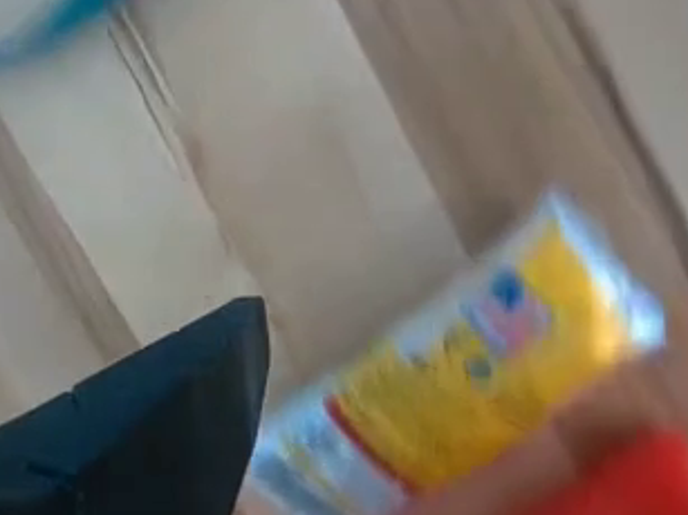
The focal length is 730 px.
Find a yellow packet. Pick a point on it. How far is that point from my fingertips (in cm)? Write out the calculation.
Where the fingertips would meet: pixel (514, 320), depth ≈ 10.9 cm
Yellow packet: pixel (547, 316), depth ≈ 13.2 cm
Forward = object depth - fingertip depth = 13.2 - 10.9 = 2.3 cm
Right of the fingertips ≈ 0.8 cm
Down from the fingertips ≈ 0.3 cm
Straight-line distance = sqrt(forward^2 + right^2 + down^2) = sqrt(2.3^2 + 0.8^2 + 0.3^2) = 2.5 cm
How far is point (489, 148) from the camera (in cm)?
14.5
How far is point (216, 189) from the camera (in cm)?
16.2
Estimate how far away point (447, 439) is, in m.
0.14
